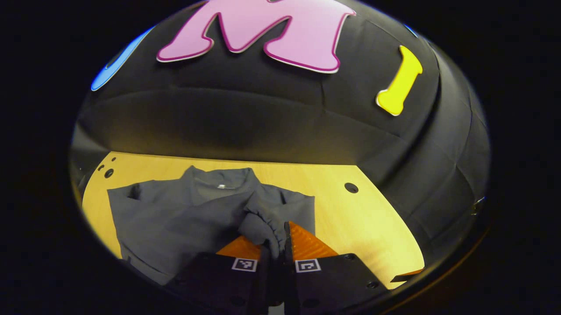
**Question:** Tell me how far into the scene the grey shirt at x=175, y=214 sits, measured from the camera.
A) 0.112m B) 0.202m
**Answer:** B

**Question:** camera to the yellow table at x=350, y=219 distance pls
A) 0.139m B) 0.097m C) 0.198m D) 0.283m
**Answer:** D

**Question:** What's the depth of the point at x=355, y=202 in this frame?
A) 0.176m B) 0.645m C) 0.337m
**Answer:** C

